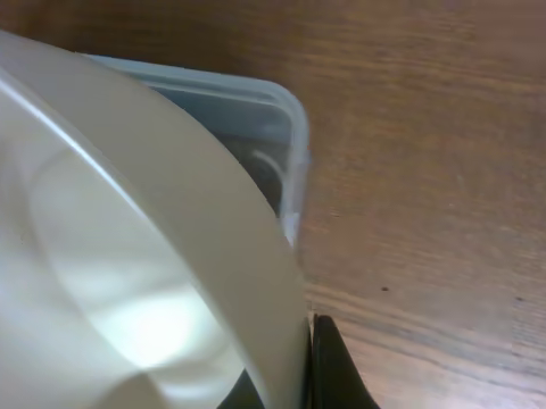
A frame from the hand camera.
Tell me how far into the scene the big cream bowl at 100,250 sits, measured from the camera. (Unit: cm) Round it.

13

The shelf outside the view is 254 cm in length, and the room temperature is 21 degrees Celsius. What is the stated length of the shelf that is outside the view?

The stated length of the shelf is 254 cm.

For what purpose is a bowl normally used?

A bowl is normally used for holding, serving or mixing food.

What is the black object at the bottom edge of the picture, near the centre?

It appears to be part of the gripper, seen as dark, pointed fingers.

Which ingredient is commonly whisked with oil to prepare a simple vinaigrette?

Vinegar

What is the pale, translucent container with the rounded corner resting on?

It is resting on a brown wooden surface.

